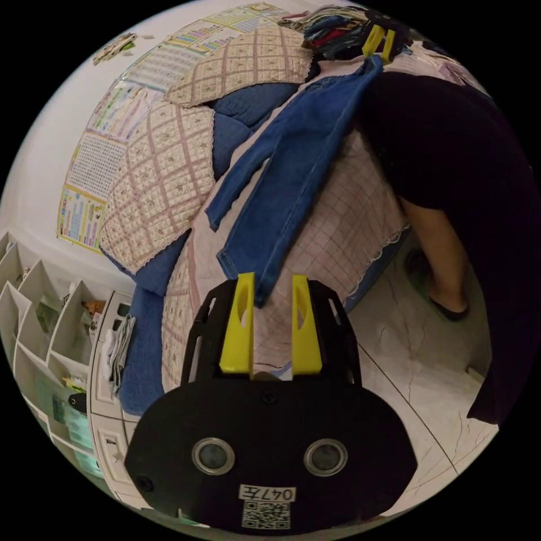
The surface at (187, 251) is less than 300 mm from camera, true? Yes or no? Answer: no
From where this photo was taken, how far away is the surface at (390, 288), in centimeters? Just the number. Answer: 61.7
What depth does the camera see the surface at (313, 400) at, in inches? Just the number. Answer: 1.8
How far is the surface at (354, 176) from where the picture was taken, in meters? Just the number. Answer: 0.202
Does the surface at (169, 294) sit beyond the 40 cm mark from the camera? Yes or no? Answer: yes
